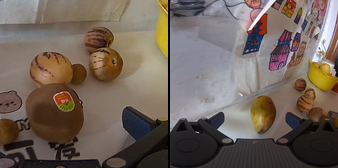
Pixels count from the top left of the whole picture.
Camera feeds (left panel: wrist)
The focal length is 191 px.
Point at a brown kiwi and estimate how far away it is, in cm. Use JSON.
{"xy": [55, 113], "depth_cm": 16.9}
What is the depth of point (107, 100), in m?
0.247
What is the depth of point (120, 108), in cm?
24.0
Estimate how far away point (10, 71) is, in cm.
25.9
